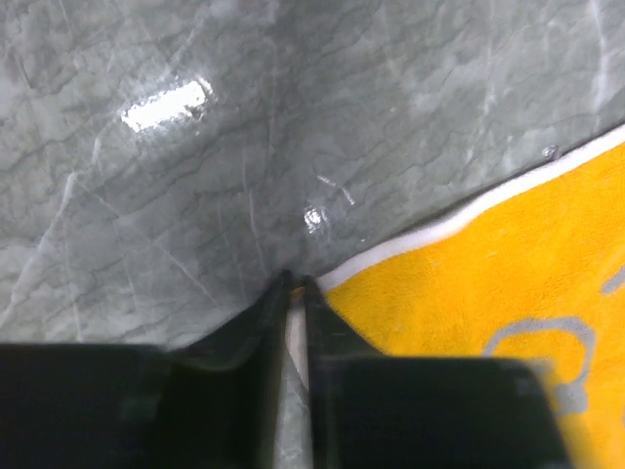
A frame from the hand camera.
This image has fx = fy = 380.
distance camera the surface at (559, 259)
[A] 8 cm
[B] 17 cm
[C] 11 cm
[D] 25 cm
[B] 17 cm
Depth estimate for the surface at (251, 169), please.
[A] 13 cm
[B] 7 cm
[A] 13 cm
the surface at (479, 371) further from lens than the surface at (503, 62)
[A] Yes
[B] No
[B] No
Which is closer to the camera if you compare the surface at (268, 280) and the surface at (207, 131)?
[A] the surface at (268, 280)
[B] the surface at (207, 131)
[B] the surface at (207, 131)
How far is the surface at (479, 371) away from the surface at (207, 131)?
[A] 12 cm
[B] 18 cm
[A] 12 cm
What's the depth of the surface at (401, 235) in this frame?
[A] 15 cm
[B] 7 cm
[A] 15 cm
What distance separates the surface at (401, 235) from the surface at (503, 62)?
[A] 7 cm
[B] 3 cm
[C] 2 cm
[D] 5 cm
[A] 7 cm
